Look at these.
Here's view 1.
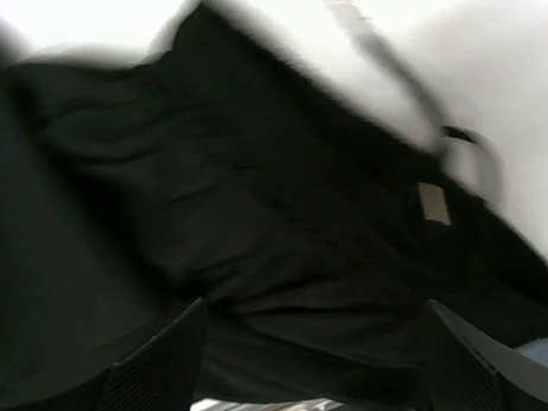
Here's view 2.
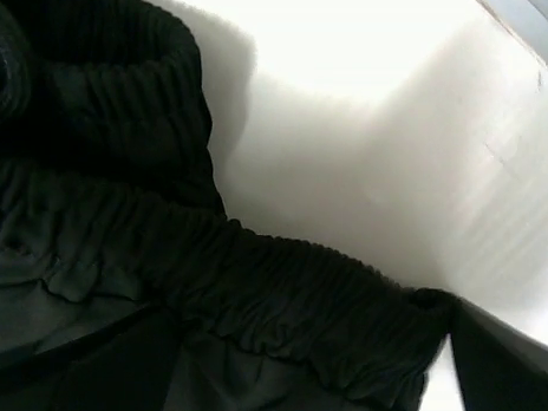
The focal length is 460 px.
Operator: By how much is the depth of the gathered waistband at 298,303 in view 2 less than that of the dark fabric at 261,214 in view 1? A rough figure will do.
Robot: 12 cm
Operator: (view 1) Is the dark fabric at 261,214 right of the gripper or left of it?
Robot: Left
